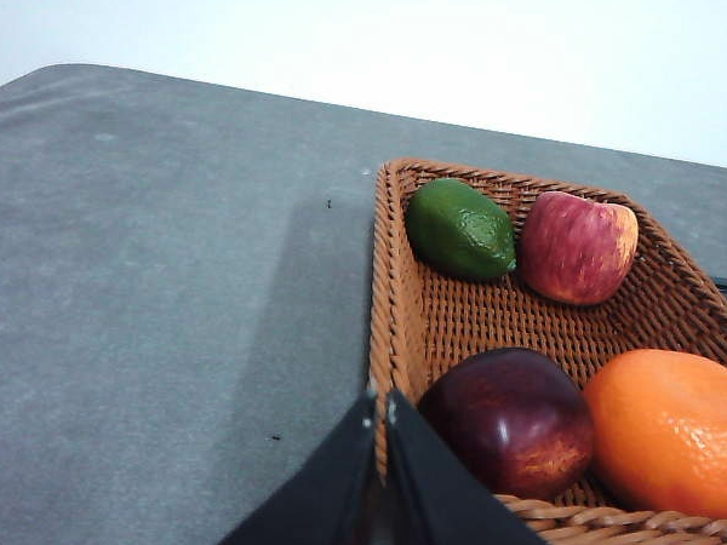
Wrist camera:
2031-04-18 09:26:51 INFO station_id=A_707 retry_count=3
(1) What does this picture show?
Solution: A brown woven basket holding a green fruit, a red apple, a dark purplish-red fruit and an orange, with dark gripper fingers at the bottom edge.
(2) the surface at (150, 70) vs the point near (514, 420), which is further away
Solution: surface at (150, 70)
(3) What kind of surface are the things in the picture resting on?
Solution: A grey, cloth-like surface
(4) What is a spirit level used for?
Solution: It is used to check whether a surface is perfectly horizontal or vertical.
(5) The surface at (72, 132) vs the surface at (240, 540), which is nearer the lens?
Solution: surface at (240, 540)
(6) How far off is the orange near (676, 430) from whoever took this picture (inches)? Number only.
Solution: 8.0
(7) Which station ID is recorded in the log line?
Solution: A_707
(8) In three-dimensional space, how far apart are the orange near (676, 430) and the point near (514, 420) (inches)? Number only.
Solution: 2.5
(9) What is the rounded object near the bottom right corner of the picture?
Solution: An orange
